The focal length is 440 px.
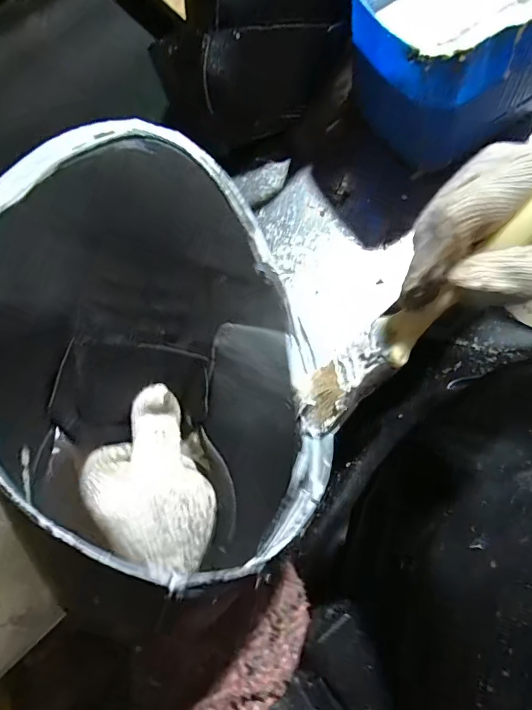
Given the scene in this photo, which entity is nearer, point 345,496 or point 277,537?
point 277,537

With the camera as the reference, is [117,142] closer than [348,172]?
Yes

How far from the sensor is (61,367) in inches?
9.33

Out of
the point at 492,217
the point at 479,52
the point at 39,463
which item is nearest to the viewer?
the point at 492,217

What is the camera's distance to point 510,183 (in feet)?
0.60

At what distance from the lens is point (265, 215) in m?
0.44

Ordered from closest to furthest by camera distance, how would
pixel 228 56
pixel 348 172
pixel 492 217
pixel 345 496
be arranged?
1. pixel 492 217
2. pixel 228 56
3. pixel 348 172
4. pixel 345 496

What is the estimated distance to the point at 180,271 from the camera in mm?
283

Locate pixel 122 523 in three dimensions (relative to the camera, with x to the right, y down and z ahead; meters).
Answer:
(-0.073, 0.088, 0.244)

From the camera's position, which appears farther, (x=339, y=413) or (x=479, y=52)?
(x=479, y=52)

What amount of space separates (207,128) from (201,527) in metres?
0.34

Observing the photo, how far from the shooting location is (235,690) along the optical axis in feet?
0.73

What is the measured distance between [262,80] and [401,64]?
0.12 m

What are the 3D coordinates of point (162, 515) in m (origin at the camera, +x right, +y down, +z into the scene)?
(-0.052, 0.084, 0.242)

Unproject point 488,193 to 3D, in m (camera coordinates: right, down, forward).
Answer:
(0.100, -0.072, 0.185)

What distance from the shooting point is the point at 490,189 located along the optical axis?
0.18 meters

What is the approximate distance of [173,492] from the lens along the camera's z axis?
0.808 feet

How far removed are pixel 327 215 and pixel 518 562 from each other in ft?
1.08

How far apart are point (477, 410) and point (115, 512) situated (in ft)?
0.81

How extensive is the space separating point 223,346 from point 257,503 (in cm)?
12.0

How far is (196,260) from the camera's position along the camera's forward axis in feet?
0.94

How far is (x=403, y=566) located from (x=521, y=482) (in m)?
0.09

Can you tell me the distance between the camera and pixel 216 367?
0.28 m
